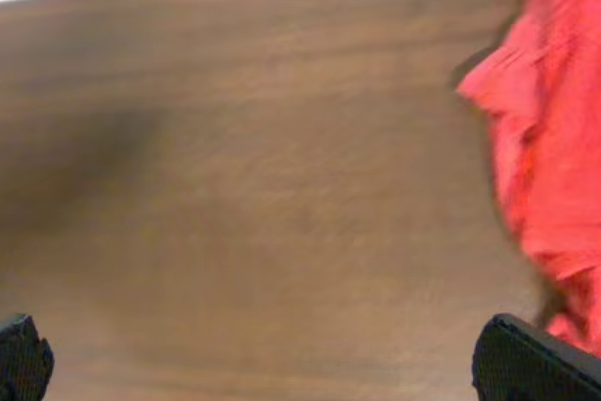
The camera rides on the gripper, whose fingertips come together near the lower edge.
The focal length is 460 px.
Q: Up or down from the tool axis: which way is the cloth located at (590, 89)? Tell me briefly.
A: Go up.
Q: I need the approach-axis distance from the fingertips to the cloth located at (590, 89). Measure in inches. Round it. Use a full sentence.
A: Along the gripper's pointing direction, the cloth located at (590, 89) lies ahead of the fingertips by 11 in.
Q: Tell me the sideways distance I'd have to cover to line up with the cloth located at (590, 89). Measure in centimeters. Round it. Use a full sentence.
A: The arm's lateral step to align the jaws with the cloth located at (590, 89) is 24 cm to the right.
